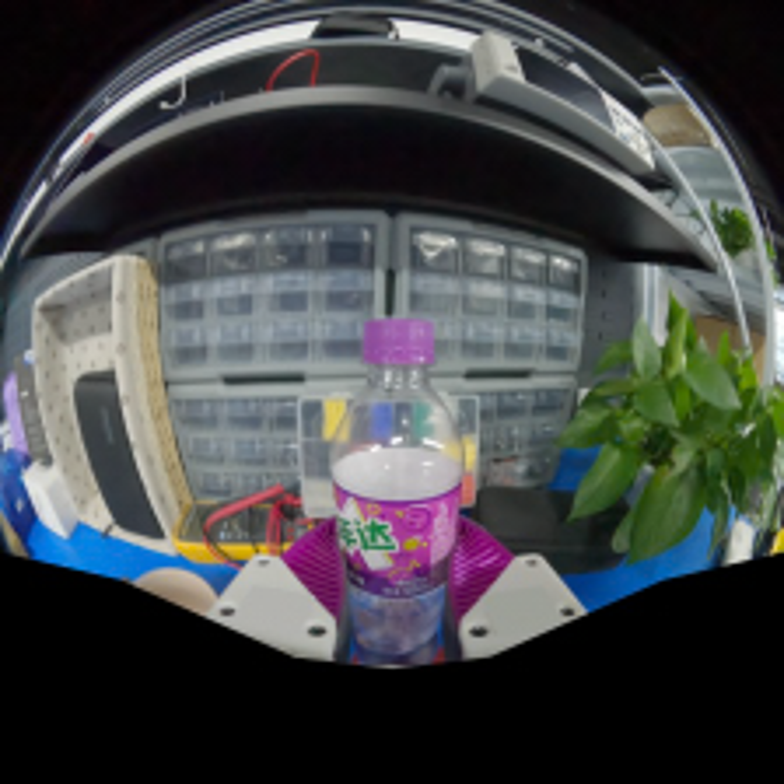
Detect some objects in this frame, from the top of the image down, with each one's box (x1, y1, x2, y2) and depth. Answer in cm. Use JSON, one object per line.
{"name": "clear plastic box", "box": [318, 224, 374, 270], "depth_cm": 29.6}
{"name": "clear plastic box", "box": [262, 228, 318, 270], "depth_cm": 28.3}
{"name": "clear plastic box", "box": [210, 231, 259, 276], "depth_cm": 27.3}
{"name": "clear plastic box", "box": [410, 231, 458, 273], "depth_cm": 31.0}
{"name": "clear plastic box", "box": [462, 238, 508, 280], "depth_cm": 32.2}
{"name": "clear plastic box", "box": [164, 238, 210, 284], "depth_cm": 26.2}
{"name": "clear plastic box", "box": [508, 245, 550, 287], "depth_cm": 33.3}
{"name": "clear plastic box", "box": [550, 256, 581, 294], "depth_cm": 34.4}
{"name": "clear plastic box", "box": [318, 270, 374, 315], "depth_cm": 31.2}
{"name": "clear plastic box", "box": [410, 273, 462, 315], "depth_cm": 32.7}
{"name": "clear plastic box", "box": [214, 276, 256, 318], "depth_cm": 28.9}
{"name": "clear plastic box", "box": [462, 280, 508, 318], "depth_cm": 33.9}
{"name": "clear plastic box", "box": [161, 280, 210, 322], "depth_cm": 27.7}
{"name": "clear plastic box", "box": [508, 284, 546, 322], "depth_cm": 34.8}
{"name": "clear plastic box", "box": [318, 318, 364, 360], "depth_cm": 32.4}
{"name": "clear plastic box", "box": [462, 322, 504, 360], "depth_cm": 35.4}
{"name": "clear plastic box", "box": [168, 326, 206, 368], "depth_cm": 29.0}

